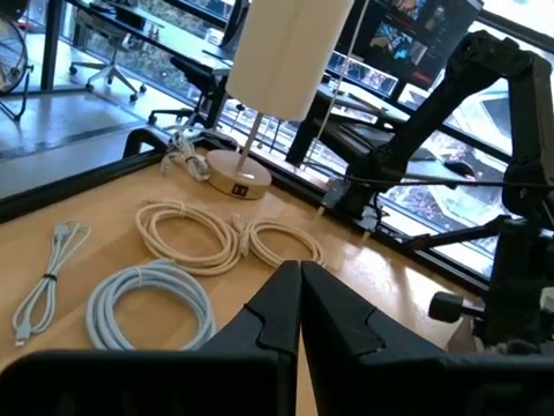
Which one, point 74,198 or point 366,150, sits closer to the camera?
point 74,198

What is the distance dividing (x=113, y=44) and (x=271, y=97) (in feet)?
11.49

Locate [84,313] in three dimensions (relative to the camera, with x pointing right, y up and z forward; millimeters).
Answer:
(-194, -106, 366)

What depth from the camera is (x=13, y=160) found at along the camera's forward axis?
1945mm

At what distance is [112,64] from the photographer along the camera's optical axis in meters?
3.48

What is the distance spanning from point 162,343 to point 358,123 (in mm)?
1176

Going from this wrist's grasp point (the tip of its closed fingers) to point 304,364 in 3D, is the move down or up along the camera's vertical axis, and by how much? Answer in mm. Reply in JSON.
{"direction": "down", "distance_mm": 160}

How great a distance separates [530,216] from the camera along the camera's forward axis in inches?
18.42

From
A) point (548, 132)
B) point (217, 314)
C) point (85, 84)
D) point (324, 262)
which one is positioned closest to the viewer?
point (217, 314)

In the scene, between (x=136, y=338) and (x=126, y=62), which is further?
(x=126, y=62)

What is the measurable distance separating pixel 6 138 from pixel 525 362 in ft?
8.66

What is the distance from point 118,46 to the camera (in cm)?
343.8

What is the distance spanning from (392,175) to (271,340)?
2.389 feet

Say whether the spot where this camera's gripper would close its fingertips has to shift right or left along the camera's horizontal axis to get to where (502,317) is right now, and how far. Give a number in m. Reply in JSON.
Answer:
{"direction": "right", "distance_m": 0.277}

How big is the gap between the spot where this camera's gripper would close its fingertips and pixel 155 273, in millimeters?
354

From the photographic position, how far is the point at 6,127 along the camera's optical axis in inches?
86.22

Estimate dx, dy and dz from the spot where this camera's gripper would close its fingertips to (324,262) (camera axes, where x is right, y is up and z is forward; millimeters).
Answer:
(73, -70, 510)

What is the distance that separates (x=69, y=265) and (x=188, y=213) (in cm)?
20.4

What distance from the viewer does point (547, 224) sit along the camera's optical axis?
1.480ft

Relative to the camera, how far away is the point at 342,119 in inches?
52.41

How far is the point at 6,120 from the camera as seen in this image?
2.25 metres

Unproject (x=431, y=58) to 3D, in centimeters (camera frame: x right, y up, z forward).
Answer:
(62.9, 61.2, 155.2)

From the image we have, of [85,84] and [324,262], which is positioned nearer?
[324,262]

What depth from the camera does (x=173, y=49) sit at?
197.9 cm

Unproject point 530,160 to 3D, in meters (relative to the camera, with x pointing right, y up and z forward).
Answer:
(0.326, 0.062, 0.490)

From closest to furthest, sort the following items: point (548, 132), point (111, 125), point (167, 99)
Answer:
point (548, 132), point (111, 125), point (167, 99)

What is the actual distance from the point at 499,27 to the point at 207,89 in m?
2.48
